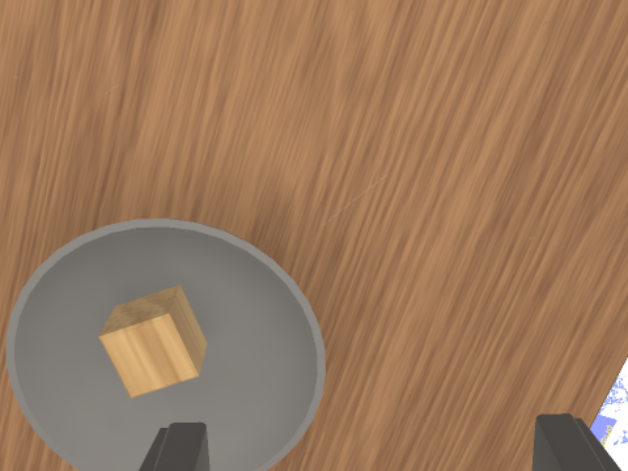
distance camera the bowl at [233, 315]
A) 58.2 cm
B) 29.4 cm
B
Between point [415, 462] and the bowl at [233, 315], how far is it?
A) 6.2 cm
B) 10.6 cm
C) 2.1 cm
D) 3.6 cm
B
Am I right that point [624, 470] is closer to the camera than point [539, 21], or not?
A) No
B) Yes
A
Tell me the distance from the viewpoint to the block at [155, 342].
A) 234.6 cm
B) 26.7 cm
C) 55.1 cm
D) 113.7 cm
B
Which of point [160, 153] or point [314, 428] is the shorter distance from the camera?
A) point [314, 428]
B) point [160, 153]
B
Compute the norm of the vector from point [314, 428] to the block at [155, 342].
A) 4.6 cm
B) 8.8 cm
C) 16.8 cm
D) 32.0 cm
B
